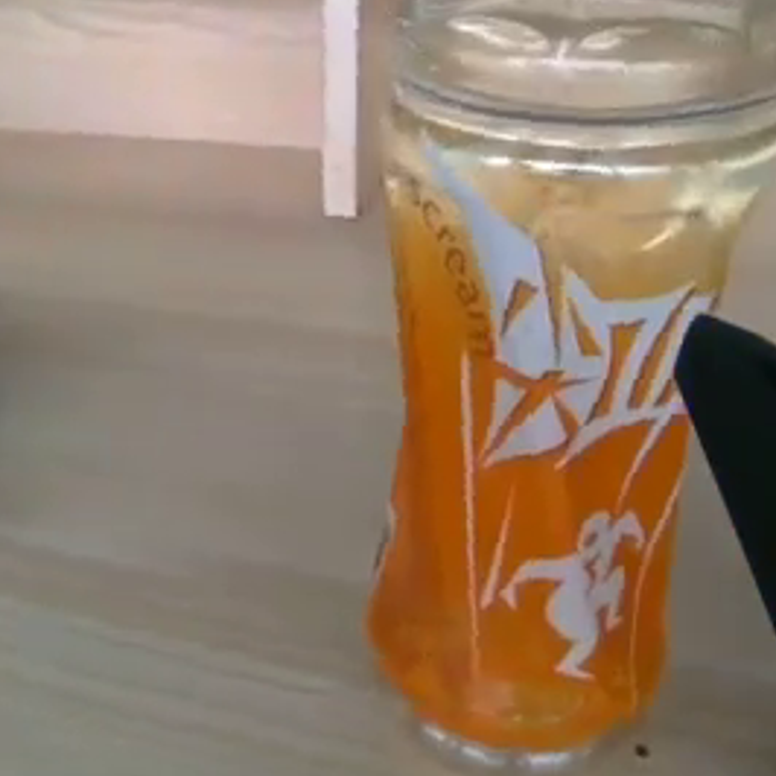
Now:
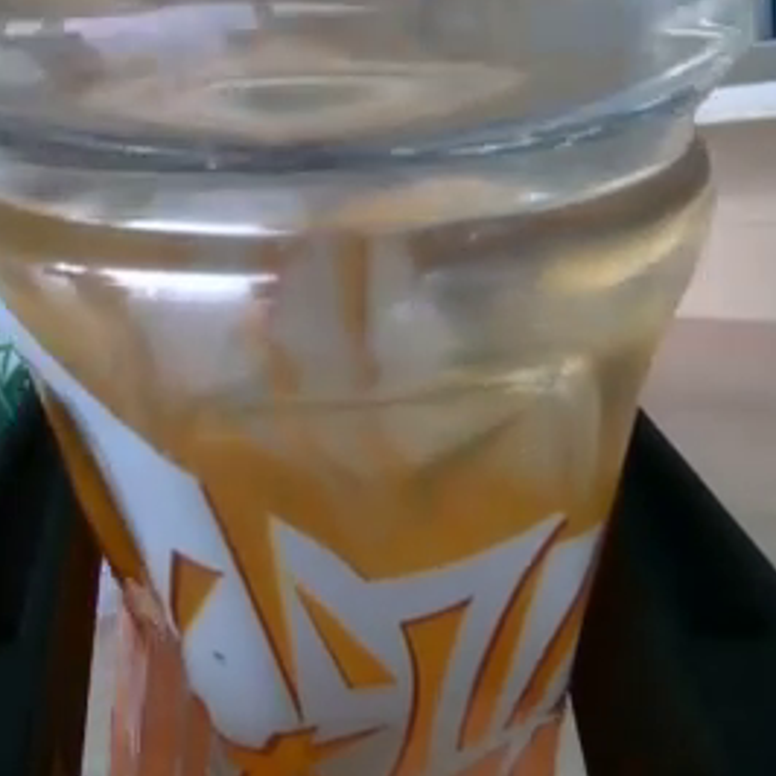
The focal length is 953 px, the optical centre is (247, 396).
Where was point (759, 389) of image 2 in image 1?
[263, 206]
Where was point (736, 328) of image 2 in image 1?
[252, 150]
